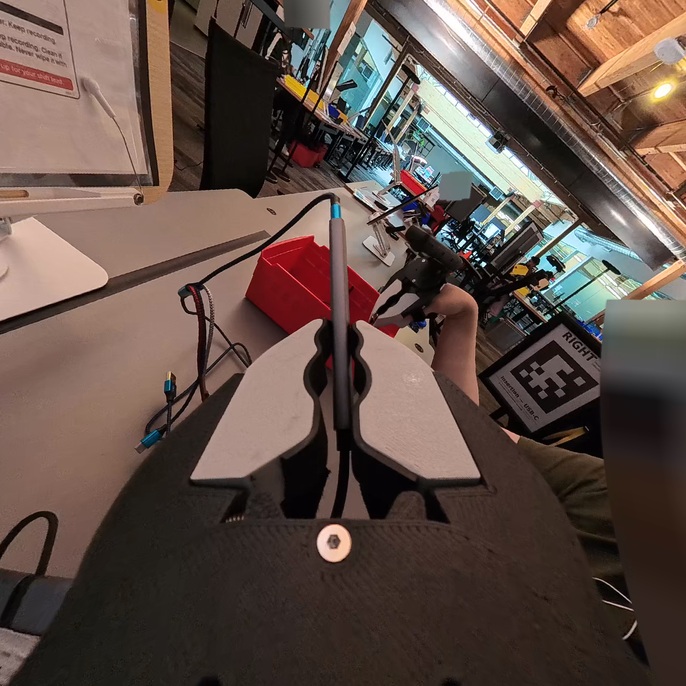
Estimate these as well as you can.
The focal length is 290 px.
[request] Which of the surface at [500, 350] and the surface at [316, 631] is at the greater distance from the camera?
[reply] surface at [500, 350]
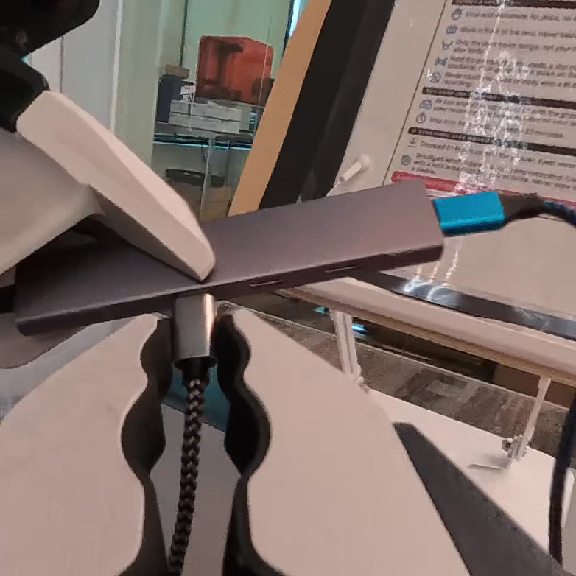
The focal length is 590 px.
[request] Which of the surface at [371, 170] and the surface at [496, 377] is at the greater distance from the camera?
[reply] surface at [496, 377]
